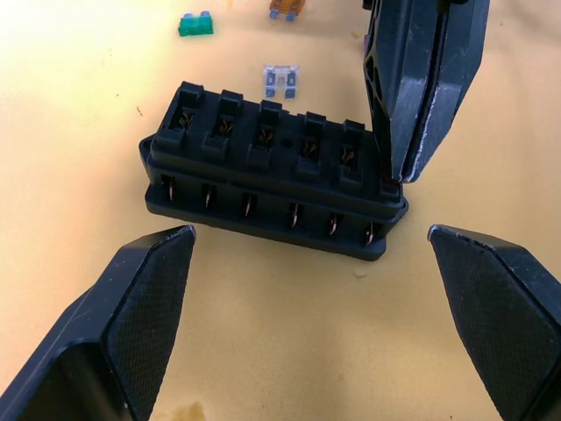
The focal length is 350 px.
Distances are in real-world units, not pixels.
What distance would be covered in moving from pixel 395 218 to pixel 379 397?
0.059 meters

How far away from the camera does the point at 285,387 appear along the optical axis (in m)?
0.114

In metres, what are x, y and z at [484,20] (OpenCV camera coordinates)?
(0.061, -0.055, 0.103)

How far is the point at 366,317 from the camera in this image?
0.405ft

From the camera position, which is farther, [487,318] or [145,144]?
[145,144]

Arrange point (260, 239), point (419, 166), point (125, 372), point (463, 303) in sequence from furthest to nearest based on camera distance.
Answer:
point (260, 239)
point (419, 166)
point (463, 303)
point (125, 372)

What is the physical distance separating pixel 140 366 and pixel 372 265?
0.092 metres

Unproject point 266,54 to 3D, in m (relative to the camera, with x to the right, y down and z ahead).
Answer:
(-0.008, -0.081, 0.187)

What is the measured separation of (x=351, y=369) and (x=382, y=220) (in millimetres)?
52

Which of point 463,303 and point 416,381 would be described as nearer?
point 463,303

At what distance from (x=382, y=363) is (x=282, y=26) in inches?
6.97

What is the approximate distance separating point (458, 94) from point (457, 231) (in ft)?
0.136

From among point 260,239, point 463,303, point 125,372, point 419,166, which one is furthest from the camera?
point 260,239

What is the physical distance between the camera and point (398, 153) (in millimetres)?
107

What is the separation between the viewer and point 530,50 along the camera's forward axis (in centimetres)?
18.2

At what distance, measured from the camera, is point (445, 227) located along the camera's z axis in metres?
0.093

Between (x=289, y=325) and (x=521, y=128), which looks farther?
(x=521, y=128)

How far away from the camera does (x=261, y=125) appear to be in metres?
0.127

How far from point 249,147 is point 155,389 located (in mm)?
77

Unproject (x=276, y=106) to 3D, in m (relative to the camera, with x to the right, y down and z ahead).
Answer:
(-0.002, -0.035, 0.125)

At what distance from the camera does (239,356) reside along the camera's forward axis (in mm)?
119

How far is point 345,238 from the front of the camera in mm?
129

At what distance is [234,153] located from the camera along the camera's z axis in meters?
0.121
